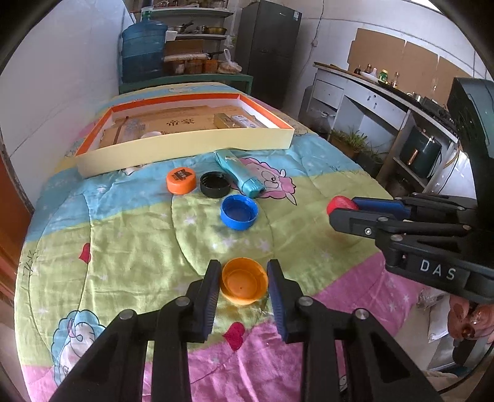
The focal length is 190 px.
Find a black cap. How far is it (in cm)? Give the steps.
Position in the image: (215, 185)
Edge pixels: (199, 186), (230, 183)
Apparent size = sqrt((230 - 199)**2 + (186 - 183)**2) = 31 px
Physical size ~ 3.1 cm
Distance from the camera = focal length * physical size / apparent size = 190 * 3.1 / 31 = 19.0 cm
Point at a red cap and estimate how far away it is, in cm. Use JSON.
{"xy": [340, 204], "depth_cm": 14.3}
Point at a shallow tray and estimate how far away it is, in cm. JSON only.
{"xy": [185, 145], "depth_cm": 20.6}
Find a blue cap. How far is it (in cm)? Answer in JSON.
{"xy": [238, 212], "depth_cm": 16.4}
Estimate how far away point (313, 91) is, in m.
1.25
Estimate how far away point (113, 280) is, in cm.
10.6
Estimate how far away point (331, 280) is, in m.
0.13
